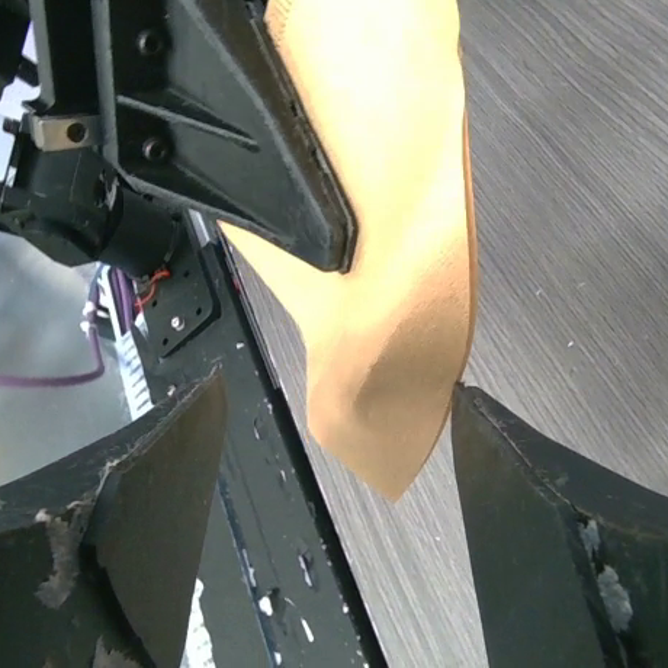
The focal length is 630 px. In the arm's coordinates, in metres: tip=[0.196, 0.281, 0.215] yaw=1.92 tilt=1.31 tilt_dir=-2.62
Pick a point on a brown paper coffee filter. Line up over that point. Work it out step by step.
Brown paper coffee filter: at (363, 25)
Going straight down, the gripper lands at: (371, 406)
Offset right in the image ≈ 0.029 m
Offset up in the image ≈ 0.069 m
Image right, in the arm's axes = (cos(yaw), sin(yaw)) = (cos(1.92), sin(1.92)) = (-0.342, 0.940)
Image up, in the arm's axes = (-sin(yaw), cos(yaw)) = (-0.940, -0.342)
Move = offset right × image right + offset up × image up = 0.029 × (-0.342, 0.940) + 0.069 × (-0.940, -0.342) = (-0.075, 0.004) m
Target = tip + move = (0.196, 0.281) + (-0.075, 0.004) = (0.121, 0.285) m
Distance to move = √((-0.075)² + 0.004²) = 0.075 m
Lined up to begin with (within 0.02 m)? 0.075 ≥ 0.02, so no
